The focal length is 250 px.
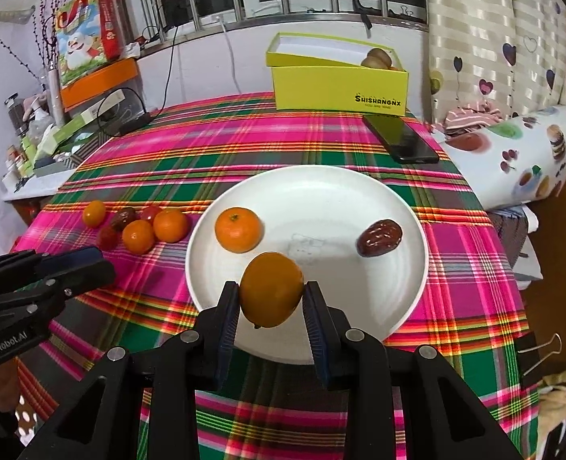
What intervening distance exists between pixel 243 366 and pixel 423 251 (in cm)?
15.5

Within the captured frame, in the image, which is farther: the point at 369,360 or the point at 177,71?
the point at 177,71

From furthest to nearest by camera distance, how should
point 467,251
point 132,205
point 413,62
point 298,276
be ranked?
point 413,62 → point 132,205 → point 467,251 → point 298,276

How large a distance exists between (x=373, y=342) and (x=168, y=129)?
0.555m

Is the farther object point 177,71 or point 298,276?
point 177,71

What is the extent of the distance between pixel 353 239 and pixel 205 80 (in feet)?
2.428

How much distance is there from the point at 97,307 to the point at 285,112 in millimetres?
457

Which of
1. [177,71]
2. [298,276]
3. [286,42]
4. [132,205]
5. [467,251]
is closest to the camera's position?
[298,276]

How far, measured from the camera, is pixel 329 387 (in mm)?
67

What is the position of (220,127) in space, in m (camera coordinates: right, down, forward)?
(-0.118, -0.196, 0.436)

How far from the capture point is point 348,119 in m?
0.411

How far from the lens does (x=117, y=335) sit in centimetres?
16.5

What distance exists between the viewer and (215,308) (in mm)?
95

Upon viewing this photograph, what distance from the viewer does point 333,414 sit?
0.396 ft

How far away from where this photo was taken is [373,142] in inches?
13.54

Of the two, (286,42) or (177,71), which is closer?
(286,42)

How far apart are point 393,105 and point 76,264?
0.539 meters

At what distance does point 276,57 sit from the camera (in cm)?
38.6

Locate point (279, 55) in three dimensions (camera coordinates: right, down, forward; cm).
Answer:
(-0.1, -32.7, 38.1)

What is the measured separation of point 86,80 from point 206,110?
44.8 centimetres

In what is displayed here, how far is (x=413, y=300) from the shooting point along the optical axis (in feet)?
0.463

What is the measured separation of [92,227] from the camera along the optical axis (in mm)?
261

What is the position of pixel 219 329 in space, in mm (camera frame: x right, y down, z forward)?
(-23, 36, 83)
